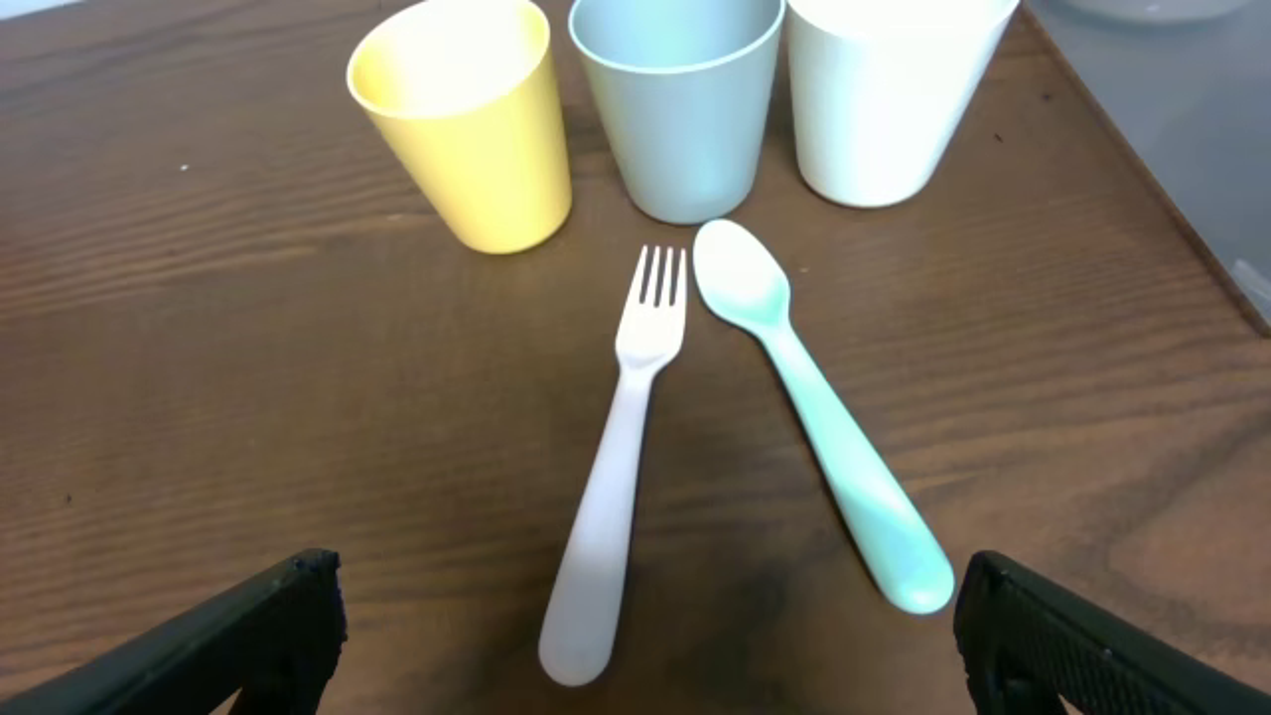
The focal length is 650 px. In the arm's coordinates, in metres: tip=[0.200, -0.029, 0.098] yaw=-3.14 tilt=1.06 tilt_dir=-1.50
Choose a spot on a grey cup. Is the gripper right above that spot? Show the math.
Grey cup: pixel (700, 86)
Where the gripper would land: (684, 687)
Gap right in the picture ~ 0.016 m
Gap up in the picture ~ 0.172 m
Picture right, in the arm's axes = (cos(yaw), sin(yaw)) = (cos(-3.14), sin(-3.14)) = (-1.000, -0.002)
Picture up, in the arm's axes = (-sin(yaw), cos(yaw)) = (0.002, -1.000)
Move = gap right * picture right + gap up * picture up = 0.016 * (-1.000, -0.002) + 0.172 * (0.002, -1.000) = (-0.016, -0.172) m
Goal = tip + move = (0.200, -0.029) + (-0.016, -0.172) = (0.184, -0.201) m
Distance to move = sqrt((-0.016)**2 + (-0.172)**2) = 0.173 m
Lined up (within 0.02 m)? 0.173 >= 0.02, so no
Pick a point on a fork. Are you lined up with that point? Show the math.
Fork: pixel (580, 622)
Where the gripper would land: (684, 687)
Gap right in the picture ~ -0.030 m
Gap up in the picture ~ 0.018 m
Picture right, in the arm's axes = (cos(yaw), sin(yaw)) = (cos(-3.14), sin(-3.14)) = (-1.000, -0.002)
Picture up, in the arm's axes = (-sin(yaw), cos(yaw)) = (0.002, -1.000)
Move = gap right * picture right + gap up * picture up = -0.030 * (-1.000, -0.002) + 0.018 * (0.002, -1.000) = (0.030, -0.018) m
Goal = tip + move = (0.200, -0.029) + (0.030, -0.018) = (0.230, -0.047) m
Distance to move = sqrt(0.030**2 + (-0.018)**2) = 0.035 m
Lined up (within 0.02 m)? 0.035 >= 0.02, so no
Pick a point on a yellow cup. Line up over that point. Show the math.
Yellow cup: pixel (451, 78)
Where the gripper would land: (684, 687)
Gap right in the picture ~ -0.086 m
Gap up in the picture ~ 0.221 m
Picture right, in the arm's axes = (cos(yaw), sin(yaw)) = (cos(-3.14), sin(-3.14)) = (-1.000, -0.002)
Picture up, in the arm's axes = (-sin(yaw), cos(yaw)) = (0.002, -1.000)
Move = gap right * picture right + gap up * picture up = -0.086 * (-1.000, -0.002) + 0.221 * (0.002, -1.000) = (0.086, -0.221) m
Goal = tip + move = (0.200, -0.029) + (0.086, -0.221) = (0.286, -0.250) m
Distance to move = sqrt(0.086**2 + (-0.221)**2) = 0.237 m
Already lined up (within 0.02 m)? 0.237 >= 0.02, so no
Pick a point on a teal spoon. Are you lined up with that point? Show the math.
Teal spoon: pixel (743, 285)
Where the gripper would land: (684, 687)
Gap right in the picture ~ 0.028 m
Gap up in the picture ~ 0.141 m
Picture right, in the arm's axes = (cos(yaw), sin(yaw)) = (cos(-3.14), sin(-3.14)) = (-1.000, -0.002)
Picture up, in the arm's axes = (-sin(yaw), cos(yaw)) = (0.002, -1.000)
Move = gap right * picture right + gap up * picture up = 0.028 * (-1.000, -0.002) + 0.141 * (0.002, -1.000) = (-0.028, -0.141) m
Goal = tip + move = (0.200, -0.029) + (-0.028, -0.141) = (0.172, -0.170) m
Distance to move = sqrt((-0.028)**2 + (-0.141)**2) = 0.144 m
Lined up (within 0.02 m)? 0.144 >= 0.02, so no
